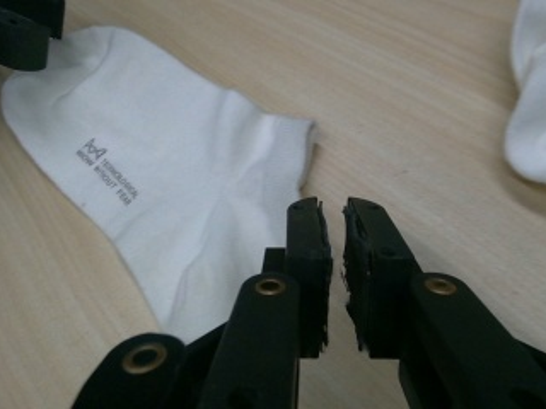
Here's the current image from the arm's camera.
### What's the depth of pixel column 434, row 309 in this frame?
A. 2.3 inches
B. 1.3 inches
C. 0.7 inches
A

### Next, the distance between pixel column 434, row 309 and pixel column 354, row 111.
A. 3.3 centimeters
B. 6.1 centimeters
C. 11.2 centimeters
C

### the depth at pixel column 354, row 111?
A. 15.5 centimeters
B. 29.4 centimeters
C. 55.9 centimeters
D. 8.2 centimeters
A

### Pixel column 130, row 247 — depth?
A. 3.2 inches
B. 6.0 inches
B

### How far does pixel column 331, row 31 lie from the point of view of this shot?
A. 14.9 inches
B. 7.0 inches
B

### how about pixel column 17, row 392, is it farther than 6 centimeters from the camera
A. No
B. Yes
B

